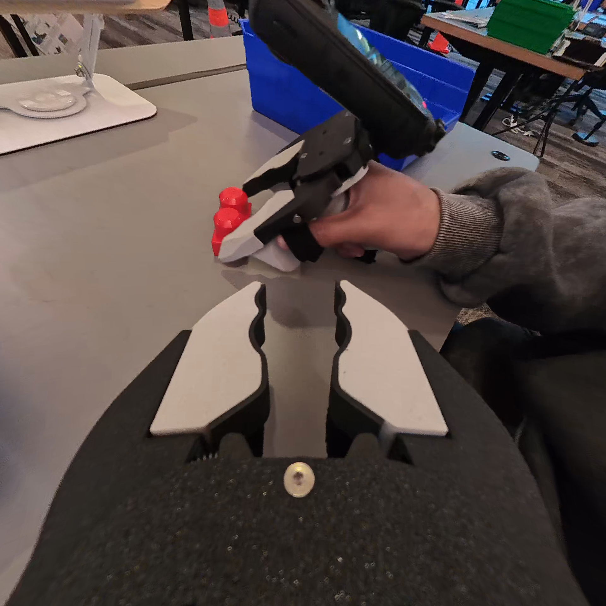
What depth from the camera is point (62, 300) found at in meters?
0.203

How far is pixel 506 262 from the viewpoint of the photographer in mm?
200

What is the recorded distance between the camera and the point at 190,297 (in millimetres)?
221

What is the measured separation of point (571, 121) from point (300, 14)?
4.392 metres

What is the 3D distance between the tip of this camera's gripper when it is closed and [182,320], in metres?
0.119

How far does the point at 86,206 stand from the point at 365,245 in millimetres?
284

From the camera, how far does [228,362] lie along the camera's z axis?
7.9 cm

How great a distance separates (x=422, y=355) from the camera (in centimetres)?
8.2

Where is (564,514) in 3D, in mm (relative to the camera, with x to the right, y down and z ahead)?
(192, 156, 187)

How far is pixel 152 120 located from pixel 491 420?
50.0cm

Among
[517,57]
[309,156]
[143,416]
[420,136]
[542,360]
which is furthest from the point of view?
[517,57]

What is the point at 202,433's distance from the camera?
0.061 metres

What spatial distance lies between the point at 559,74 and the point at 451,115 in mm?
1388

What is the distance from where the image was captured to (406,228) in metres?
0.196

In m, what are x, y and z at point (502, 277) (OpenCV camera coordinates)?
(0.164, -0.021, 0.208)

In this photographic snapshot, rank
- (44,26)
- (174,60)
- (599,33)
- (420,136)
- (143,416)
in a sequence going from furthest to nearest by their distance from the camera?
(44,26), (599,33), (174,60), (420,136), (143,416)

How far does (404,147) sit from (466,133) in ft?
1.613

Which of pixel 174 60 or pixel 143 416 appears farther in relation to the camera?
pixel 174 60

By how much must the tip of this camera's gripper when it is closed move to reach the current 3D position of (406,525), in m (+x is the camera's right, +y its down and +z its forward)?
(0.019, 0.047, -0.100)

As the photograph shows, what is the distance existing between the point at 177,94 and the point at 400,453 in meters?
0.578

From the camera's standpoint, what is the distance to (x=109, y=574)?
0.126 ft

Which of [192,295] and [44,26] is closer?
[192,295]

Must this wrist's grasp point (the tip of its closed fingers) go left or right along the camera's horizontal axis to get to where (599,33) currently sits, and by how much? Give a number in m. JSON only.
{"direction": "right", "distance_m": 1.424}

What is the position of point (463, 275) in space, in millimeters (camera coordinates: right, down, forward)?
(143, -25, 227)

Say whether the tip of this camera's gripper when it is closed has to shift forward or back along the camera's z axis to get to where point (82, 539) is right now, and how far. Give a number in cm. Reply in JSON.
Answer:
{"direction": "back", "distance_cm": 9.8}

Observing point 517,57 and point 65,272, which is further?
point 517,57

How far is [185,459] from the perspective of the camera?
0.056 m
